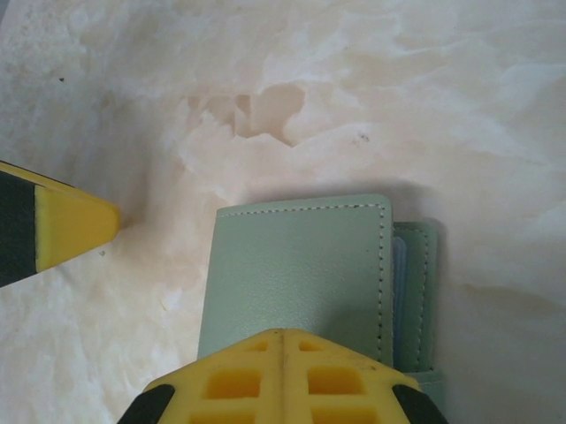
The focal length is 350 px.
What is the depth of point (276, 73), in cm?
15.6
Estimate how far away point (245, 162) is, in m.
0.155
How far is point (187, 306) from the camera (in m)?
0.155
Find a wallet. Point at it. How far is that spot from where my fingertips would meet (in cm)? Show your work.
Where the fingertips would meet: at (285, 347), depth: about 9.3 cm
Wallet: at (325, 267), depth: about 10.2 cm
Forward = object depth - fingertip depth = 10.2 - 9.3 = 0.9 cm
Right of the fingertips: about 1.2 cm
Down from the fingertips: about -2.0 cm
Total distance = sqrt(forward^2 + right^2 + down^2) = sqrt(0.9^2 + 1.2^2 + (-2.0)^2) = 2.5 cm
